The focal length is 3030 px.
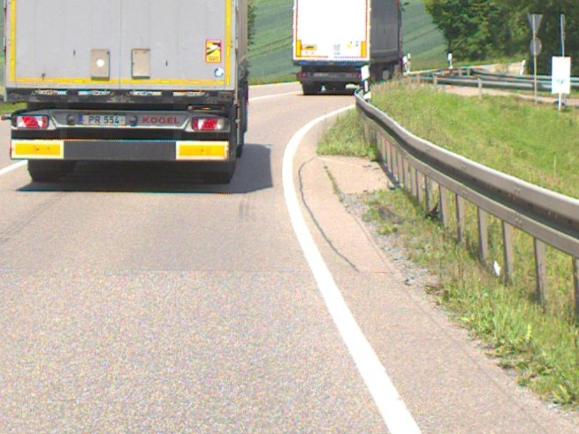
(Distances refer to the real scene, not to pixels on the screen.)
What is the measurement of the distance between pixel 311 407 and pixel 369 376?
4.45 ft

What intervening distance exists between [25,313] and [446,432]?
5.85 metres

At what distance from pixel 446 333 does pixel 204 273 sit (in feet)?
14.3

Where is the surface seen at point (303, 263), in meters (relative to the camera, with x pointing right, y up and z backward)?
(0.10, -0.34, -22.26)

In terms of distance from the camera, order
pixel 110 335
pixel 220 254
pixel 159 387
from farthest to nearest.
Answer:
pixel 220 254
pixel 110 335
pixel 159 387

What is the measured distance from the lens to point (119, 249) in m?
23.7

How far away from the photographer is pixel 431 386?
14.3 meters

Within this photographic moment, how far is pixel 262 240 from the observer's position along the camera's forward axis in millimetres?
24821

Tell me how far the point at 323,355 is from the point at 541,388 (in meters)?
1.73

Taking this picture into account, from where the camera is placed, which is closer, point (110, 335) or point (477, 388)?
point (477, 388)

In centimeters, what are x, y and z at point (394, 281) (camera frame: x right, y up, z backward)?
(72, -44, -2071)

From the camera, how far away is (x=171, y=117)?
32318mm

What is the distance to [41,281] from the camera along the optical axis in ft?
66.1

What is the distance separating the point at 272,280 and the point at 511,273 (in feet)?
5.37

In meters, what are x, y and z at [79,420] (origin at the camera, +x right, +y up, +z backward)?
(-0.88, -0.85, -12.69)

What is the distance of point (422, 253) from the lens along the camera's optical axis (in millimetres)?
23984

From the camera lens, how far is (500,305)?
1823cm

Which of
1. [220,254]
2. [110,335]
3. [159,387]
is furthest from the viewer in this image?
[220,254]

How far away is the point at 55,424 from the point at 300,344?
3.77 metres

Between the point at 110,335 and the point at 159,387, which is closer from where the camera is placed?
the point at 159,387

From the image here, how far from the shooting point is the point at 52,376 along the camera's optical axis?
14.4 meters

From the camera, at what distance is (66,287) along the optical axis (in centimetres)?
1979

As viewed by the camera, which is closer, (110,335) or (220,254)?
(110,335)
